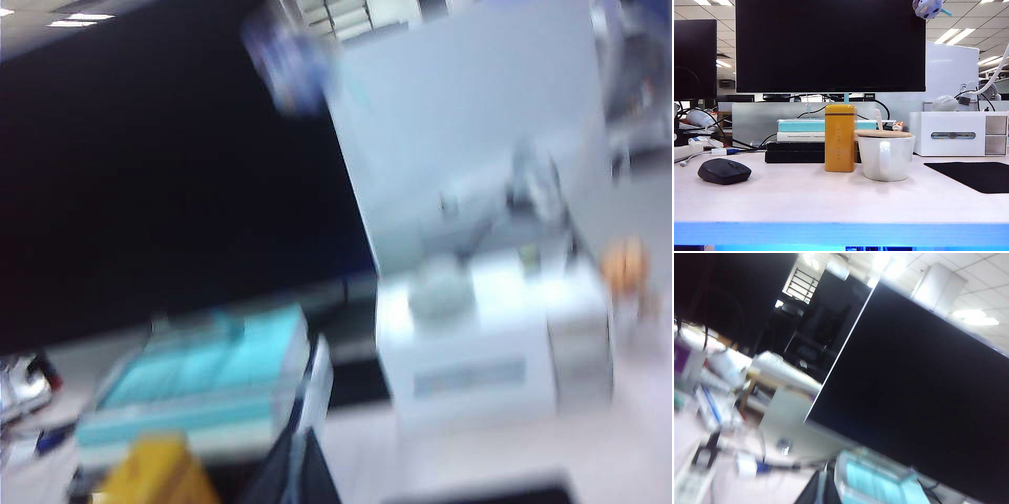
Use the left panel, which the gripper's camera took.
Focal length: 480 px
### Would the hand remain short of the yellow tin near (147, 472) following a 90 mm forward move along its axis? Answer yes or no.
yes

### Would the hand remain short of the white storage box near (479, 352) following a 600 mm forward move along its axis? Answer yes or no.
no

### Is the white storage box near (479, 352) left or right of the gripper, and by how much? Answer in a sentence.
The left/right gap between the gripper fingers and the white storage box near (479, 352) measures 146 mm to the right.

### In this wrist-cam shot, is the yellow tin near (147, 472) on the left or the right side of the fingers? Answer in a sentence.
Measured against the claw, the yellow tin near (147, 472) lies left.

